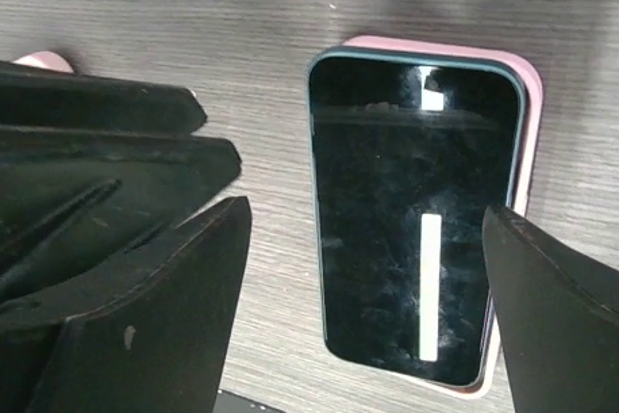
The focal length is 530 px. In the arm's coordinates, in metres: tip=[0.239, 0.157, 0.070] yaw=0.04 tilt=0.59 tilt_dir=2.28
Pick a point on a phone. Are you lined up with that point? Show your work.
Phone: at (423, 126)
Going straight down, the gripper lands at: (405, 166)
Offset right in the picture ~ 0.006 m
Offset up in the picture ~ 0.016 m
Picture right, in the arm's axes = (cos(yaw), sin(yaw)) = (cos(0.04), sin(0.04)) = (0.999, 0.040)
Picture up, in the arm's axes = (-sin(yaw), cos(yaw)) = (-0.040, 0.999)
Move = offset right * picture right + offset up * picture up = 0.006 * (0.999, 0.040) + 0.016 * (-0.040, 0.999) = (0.005, 0.016) m
Target = tip + move = (0.239, 0.157) + (0.005, 0.016) = (0.244, 0.173) m
Distance to move = sqrt(0.005**2 + 0.016**2) = 0.017 m
Lined up (within 0.02 m)? 0.017 < 0.02, so yes
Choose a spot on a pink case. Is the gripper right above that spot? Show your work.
Pink case: at (516, 64)
Going straight down, the gripper lands at: (405, 166)
Offset right in the picture ~ 0.031 m
Offset up in the picture ~ 0.036 m
Picture right, in the arm's axes = (cos(yaw), sin(yaw)) = (cos(0.04), sin(0.04)) = (0.999, 0.040)
Picture up, in the arm's axes = (-sin(yaw), cos(yaw)) = (-0.040, 0.999)
Move = offset right * picture right + offset up * picture up = 0.031 * (0.999, 0.040) + 0.036 * (-0.040, 0.999) = (0.030, 0.037) m
Target = tip + move = (0.239, 0.157) + (0.030, 0.037) = (0.269, 0.194) m
Distance to move = sqrt(0.030**2 + 0.037**2) = 0.048 m
Lined up (within 0.02 m)? 0.048 >= 0.02, so no
